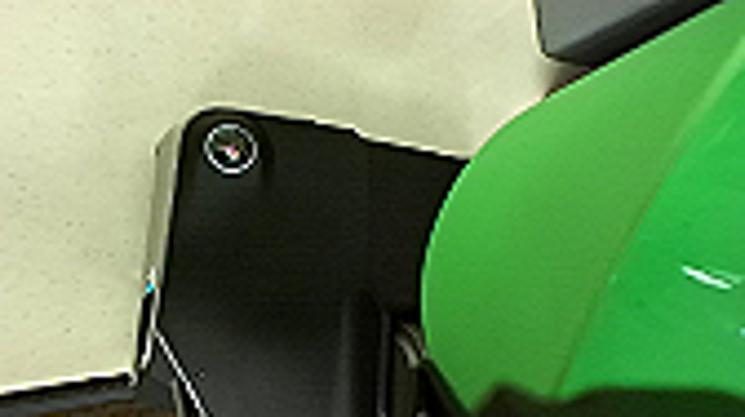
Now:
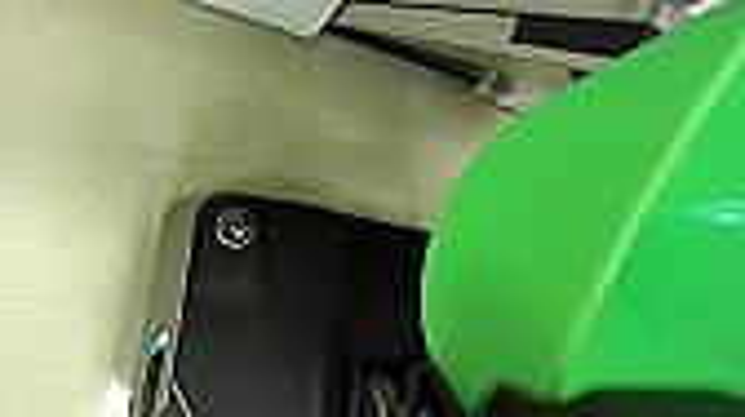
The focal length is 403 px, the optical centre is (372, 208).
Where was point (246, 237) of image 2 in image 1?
[244, 161]
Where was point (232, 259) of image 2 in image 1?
[228, 187]
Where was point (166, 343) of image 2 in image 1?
[152, 285]
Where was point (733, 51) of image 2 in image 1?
on the gripper
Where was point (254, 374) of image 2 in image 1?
[258, 323]
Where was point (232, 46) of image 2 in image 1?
out of view
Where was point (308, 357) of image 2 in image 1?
[323, 304]
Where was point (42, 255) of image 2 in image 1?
[47, 193]
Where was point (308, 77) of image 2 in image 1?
out of view
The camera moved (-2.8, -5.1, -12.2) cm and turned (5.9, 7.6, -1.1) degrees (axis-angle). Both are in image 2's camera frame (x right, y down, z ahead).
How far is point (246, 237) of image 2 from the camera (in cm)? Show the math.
Same point in image 1: (244, 161)
Lens distortion: small
With the camera's turn undone = (244, 161) rotated by (-5.9, -7.6, 1.1) degrees = (184, 198)
Disparity in x = 184 - 246 = -62 px
Pixels from centre = 184 - 372 = -188 px
Depth = (focal length * move right - pixels from centre * move ahead) / disparity = (403 * (-2.8) - (-188) * (-12.2)) / (-62) = (-1128.4 - 2293.6) / (-62) = -3422 / (-62) = 55.2 cm
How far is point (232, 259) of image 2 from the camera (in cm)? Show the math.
Same point in image 1: (228, 187)
Lens distortion: small
With the camera's turn undone = (228, 187) rotated by (-5.9, -7.6, 1.1) degrees = (164, 225)
Disparity in x = 164 - 232 = -68 px
Pixels from centre = 164 - 372 = -208 px
Depth = (focal length * move right - pixels from centre * move ahead) / disparity = (403 * (-2.8) - (-208) * (-12.2)) / (-68) = (-1128.4 - 2537.6) / (-68) = -3666 / (-68) = 53.9 cm
